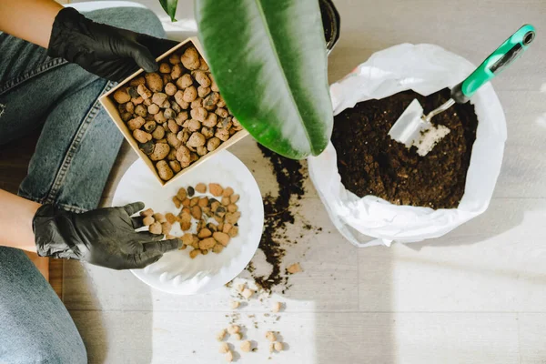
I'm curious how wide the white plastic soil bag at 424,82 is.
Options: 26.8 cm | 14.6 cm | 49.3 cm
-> 26.8 cm
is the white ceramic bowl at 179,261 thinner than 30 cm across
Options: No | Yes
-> Yes
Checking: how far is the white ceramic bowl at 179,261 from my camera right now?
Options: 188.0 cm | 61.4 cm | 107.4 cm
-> 107.4 cm
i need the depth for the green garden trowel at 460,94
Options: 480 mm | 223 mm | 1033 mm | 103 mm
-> 1033 mm
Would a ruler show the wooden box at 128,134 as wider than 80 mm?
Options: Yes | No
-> Yes
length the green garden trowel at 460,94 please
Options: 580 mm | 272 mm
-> 272 mm
